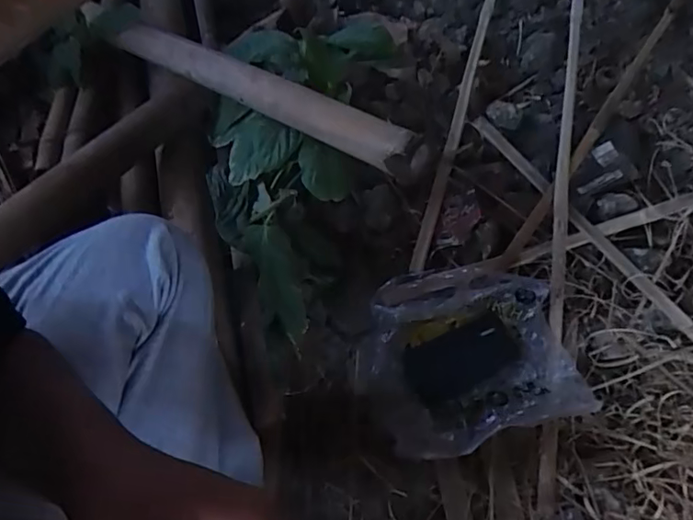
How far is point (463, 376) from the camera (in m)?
0.739
